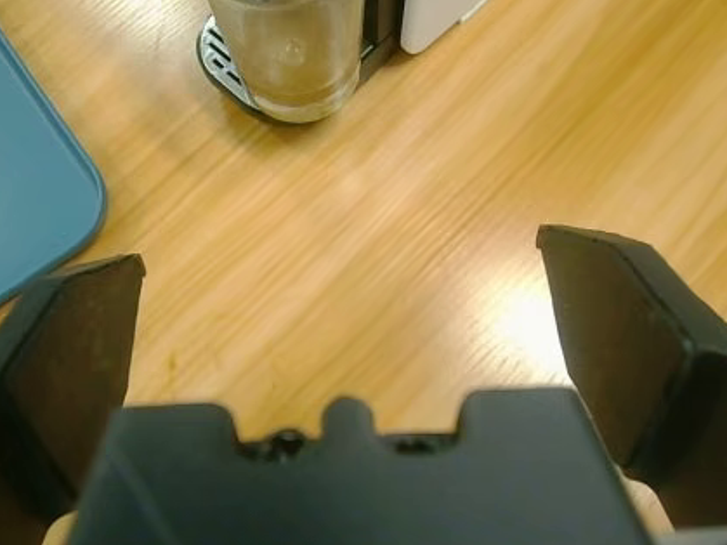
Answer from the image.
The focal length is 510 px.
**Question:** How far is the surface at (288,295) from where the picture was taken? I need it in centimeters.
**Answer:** 27.3 centimeters

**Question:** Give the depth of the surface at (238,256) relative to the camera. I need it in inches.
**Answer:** 11.0 inches

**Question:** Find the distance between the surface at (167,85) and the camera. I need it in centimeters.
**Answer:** 30.8 centimeters

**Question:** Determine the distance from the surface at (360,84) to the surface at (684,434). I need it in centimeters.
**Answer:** 27.1 centimeters

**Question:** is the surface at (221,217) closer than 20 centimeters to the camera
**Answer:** no

